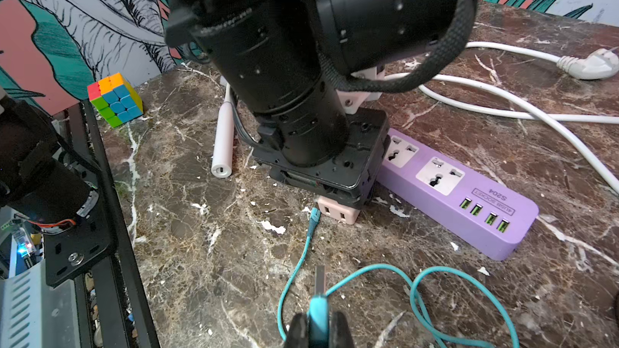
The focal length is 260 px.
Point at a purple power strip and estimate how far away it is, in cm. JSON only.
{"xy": [469, 203], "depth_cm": 22.7}
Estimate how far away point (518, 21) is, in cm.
44.1
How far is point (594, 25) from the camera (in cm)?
39.8
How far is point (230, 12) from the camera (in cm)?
10.9
